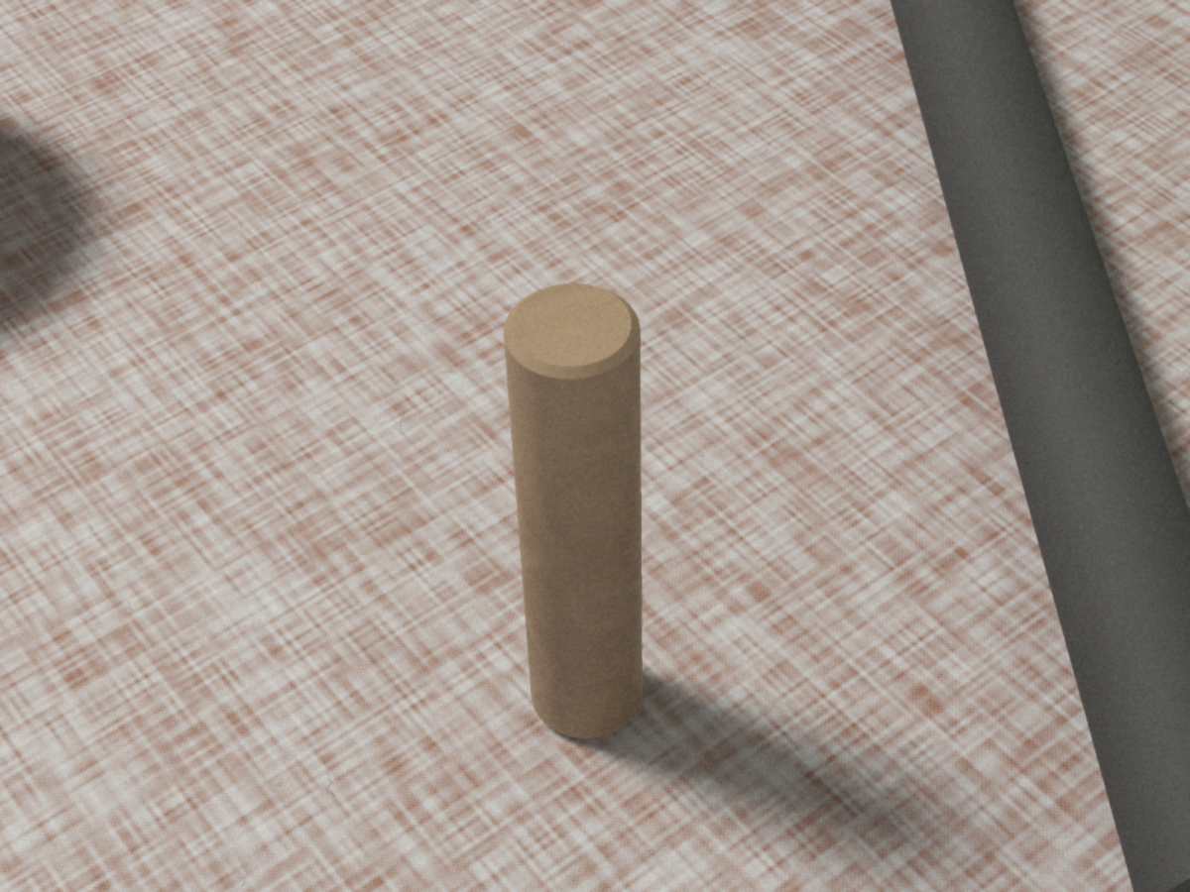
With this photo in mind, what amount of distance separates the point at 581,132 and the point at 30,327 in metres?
0.122

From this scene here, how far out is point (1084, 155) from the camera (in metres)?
0.418

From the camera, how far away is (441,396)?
0.374 m

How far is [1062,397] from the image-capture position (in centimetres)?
33.8

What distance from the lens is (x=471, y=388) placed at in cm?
37.6

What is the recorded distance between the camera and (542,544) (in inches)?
11.31

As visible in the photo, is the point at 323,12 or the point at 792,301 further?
the point at 323,12

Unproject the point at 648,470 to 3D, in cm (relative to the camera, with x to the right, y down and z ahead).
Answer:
(1.0, 0.4, 36.1)

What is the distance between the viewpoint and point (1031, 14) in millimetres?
452

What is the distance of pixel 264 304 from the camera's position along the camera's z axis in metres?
0.392

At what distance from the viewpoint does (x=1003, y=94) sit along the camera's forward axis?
1.285 ft

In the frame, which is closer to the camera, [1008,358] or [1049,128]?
[1008,358]

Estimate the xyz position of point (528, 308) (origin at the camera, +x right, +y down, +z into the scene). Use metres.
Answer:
(-0.009, -0.018, 0.267)

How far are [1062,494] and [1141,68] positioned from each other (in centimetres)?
14.9

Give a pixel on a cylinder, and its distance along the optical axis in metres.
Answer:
[578,502], 0.278 metres

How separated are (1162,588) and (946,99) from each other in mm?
129

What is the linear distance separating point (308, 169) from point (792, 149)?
102 mm

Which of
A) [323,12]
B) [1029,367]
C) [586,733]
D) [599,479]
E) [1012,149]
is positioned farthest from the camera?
[323,12]
